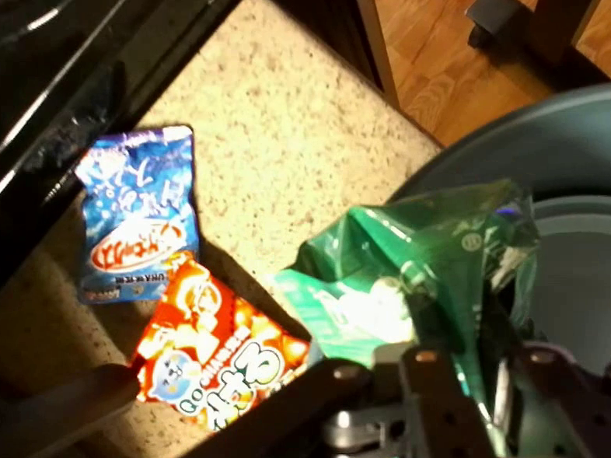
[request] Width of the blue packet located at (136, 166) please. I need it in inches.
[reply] Approximately 3.1 inches.
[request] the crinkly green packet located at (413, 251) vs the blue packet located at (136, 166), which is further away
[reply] It would be the blue packet.
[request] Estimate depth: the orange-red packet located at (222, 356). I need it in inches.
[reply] That's 14.5 inches.
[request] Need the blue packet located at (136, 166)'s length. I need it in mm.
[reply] Best guess, 116 millimetres.
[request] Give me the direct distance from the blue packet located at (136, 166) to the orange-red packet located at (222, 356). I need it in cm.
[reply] Roughly 14.4 centimetres in a straight line.
